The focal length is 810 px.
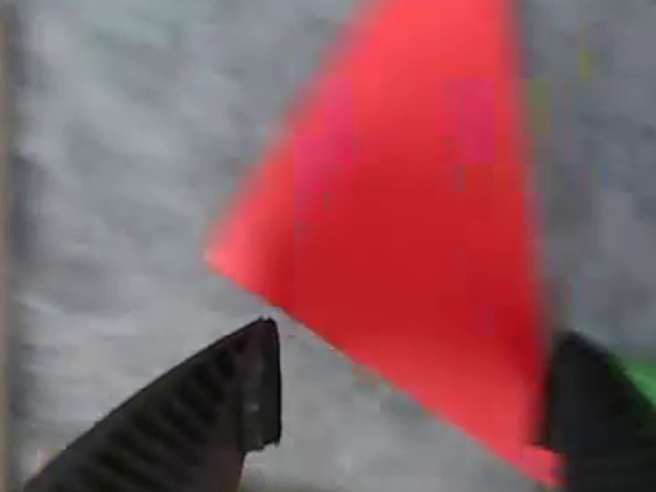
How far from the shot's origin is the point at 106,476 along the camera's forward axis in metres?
0.092

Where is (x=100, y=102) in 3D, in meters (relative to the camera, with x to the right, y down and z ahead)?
(-0.035, -0.022, 0.123)

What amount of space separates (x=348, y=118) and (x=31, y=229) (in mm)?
54

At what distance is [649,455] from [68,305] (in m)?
0.090

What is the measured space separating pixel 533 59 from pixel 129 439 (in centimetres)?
8.0

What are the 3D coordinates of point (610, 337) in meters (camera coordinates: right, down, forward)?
(0.048, 0.015, 0.139)

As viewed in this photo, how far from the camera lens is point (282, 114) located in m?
0.125

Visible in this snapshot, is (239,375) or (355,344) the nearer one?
(239,375)

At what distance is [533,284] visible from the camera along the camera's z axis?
0.131 metres

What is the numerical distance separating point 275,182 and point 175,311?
1.13 inches

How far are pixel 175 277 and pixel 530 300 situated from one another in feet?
0.190

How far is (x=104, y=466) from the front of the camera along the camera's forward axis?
9.3cm

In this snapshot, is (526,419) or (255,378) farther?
(526,419)

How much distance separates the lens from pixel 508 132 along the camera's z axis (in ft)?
0.402

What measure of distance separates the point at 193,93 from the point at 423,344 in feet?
0.179

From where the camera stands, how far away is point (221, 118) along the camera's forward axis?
0.125 metres

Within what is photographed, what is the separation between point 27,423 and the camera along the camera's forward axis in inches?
5.62

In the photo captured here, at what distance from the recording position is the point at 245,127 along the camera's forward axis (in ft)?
0.410

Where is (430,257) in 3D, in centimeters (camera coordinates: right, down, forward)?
(1.6, 0.2, 12.9)

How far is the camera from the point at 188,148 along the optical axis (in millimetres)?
126
